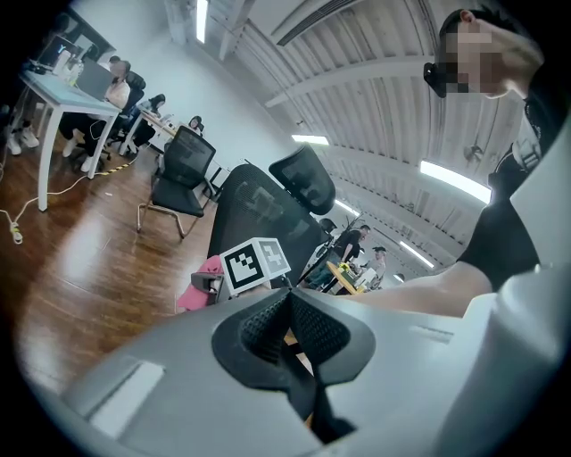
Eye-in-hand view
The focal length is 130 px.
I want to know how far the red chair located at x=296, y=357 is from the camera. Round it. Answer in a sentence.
I can't see the red chair here.

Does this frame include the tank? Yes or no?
no

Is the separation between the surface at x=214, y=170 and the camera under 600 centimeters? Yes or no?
yes

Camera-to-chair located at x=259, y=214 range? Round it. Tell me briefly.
38 centimeters, roughly.

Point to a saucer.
This image doesn't seem to have a saucer in it.

